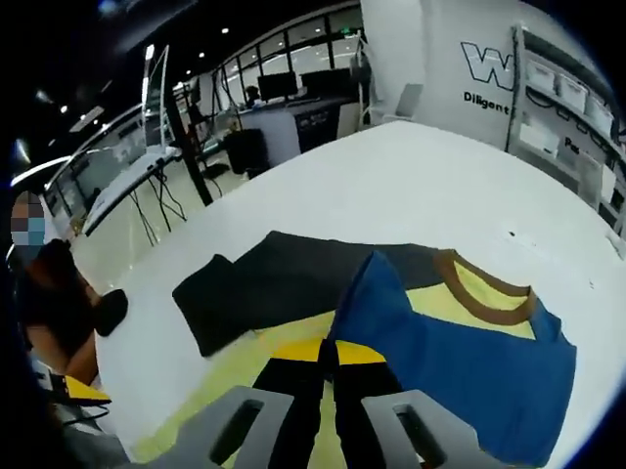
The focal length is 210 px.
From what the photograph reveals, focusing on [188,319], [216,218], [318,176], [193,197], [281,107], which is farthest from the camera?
[193,197]

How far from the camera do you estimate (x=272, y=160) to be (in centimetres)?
213.5

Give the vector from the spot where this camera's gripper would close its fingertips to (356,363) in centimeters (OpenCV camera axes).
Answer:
(0.3, -0.2, -4.6)

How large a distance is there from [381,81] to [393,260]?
2310 millimetres

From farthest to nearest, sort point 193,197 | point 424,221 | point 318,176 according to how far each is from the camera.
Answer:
point 193,197 → point 318,176 → point 424,221

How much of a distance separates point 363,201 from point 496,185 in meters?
0.329

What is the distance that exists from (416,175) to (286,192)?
0.815 feet

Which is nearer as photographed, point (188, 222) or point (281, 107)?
point (188, 222)

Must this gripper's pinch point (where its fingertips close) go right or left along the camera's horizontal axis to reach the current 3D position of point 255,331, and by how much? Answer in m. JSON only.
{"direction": "left", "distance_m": 0.074}

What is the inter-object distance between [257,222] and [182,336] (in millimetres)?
192

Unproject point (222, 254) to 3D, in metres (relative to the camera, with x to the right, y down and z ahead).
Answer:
(-0.137, 0.013, 0.254)

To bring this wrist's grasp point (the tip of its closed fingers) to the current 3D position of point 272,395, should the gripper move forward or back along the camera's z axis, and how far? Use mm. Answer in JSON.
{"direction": "back", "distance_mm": 72}

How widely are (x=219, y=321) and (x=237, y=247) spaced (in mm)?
110

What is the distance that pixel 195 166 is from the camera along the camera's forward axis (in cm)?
49.4

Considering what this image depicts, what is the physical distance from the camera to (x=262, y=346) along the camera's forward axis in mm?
158

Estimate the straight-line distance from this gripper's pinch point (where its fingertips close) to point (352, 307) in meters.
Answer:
0.023

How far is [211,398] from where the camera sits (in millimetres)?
123

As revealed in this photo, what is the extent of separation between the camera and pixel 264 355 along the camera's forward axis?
0.152 m

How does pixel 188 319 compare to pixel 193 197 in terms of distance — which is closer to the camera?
pixel 188 319

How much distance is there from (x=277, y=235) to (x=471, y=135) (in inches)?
96.57

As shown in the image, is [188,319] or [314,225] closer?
[188,319]

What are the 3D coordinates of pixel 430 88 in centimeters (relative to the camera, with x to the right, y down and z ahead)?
(114.7, -169.4, 152.5)

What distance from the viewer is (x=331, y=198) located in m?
0.317

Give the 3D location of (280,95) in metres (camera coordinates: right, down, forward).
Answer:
(-0.552, -1.872, 2.038)

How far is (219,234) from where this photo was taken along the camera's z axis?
0.287 m

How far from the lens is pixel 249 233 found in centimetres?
27.9

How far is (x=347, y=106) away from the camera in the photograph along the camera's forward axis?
73.95 inches
